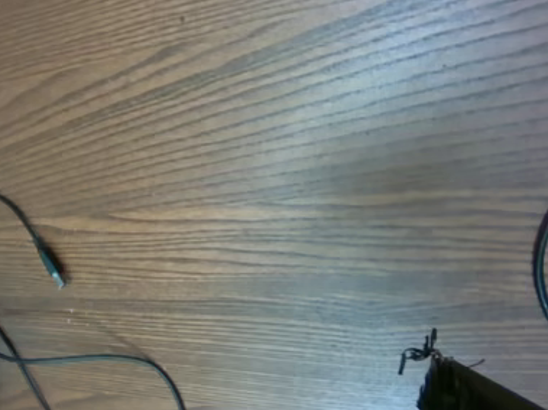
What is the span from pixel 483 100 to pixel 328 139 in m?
0.090

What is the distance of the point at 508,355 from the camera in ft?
1.032

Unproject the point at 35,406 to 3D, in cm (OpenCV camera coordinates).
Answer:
(-23.0, 19.7, 42.1)

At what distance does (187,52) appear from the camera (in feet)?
1.078

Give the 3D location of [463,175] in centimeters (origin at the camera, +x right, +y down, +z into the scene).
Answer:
(11.1, -1.8, 30.3)

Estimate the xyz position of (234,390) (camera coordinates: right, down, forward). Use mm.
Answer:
(-31, 145, 365)

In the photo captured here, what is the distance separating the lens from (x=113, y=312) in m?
0.380

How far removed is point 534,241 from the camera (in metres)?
0.300

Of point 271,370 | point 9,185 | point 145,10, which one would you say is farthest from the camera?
point 9,185

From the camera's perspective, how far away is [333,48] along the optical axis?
12.08 inches

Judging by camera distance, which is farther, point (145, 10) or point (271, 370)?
point (271, 370)

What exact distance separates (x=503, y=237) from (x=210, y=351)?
217 mm

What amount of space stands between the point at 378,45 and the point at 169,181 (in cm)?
16.9

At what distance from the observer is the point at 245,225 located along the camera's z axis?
1.117 feet

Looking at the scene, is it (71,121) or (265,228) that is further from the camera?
(71,121)

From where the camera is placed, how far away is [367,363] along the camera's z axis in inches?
13.24

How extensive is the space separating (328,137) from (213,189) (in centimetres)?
8.9

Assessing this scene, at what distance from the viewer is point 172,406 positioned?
382 millimetres

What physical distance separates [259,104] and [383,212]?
0.357 feet

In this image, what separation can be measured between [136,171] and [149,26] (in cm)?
10.7

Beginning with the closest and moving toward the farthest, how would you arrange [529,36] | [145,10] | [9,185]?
[529,36], [145,10], [9,185]

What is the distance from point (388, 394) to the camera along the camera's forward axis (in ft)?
1.105
